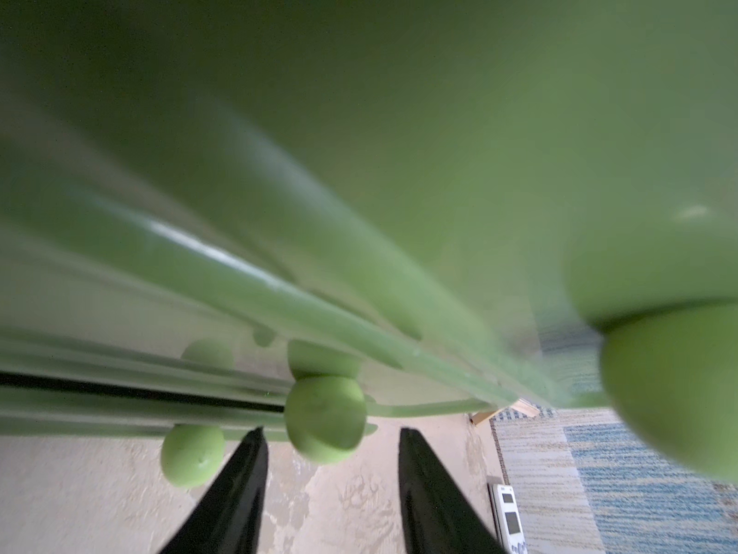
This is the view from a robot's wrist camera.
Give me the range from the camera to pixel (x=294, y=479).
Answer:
0.199 metres
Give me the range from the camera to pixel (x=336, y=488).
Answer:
0.226 metres
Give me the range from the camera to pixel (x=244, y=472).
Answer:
0.071 metres
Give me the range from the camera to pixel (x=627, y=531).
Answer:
0.511 metres
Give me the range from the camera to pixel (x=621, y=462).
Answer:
0.534 metres
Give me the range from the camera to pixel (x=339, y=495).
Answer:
0.226 metres
